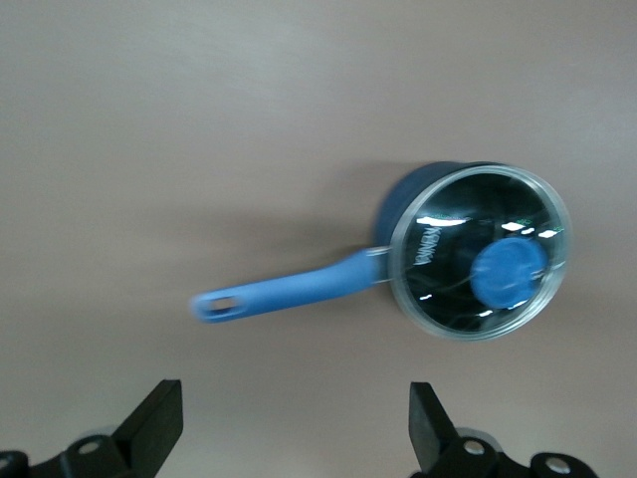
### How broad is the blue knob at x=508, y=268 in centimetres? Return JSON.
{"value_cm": 6.1}

